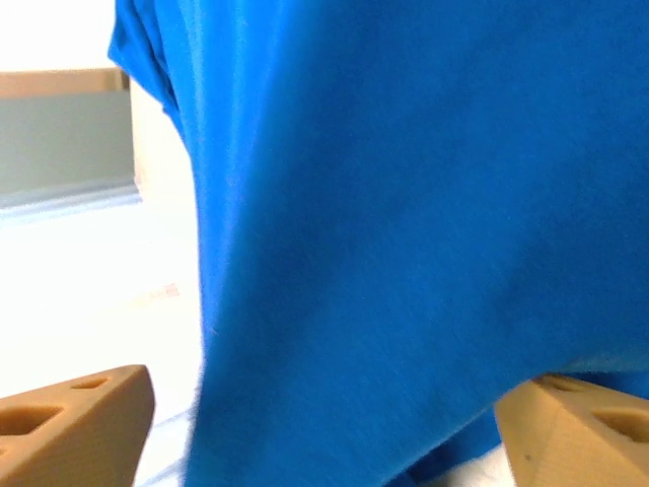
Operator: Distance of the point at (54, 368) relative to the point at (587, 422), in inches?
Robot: About 31.2 inches apart.
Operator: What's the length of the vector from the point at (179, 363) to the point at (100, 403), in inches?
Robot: Around 28.3 inches, point to point.
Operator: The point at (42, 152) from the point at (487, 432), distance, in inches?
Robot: About 32.6 inches apart.
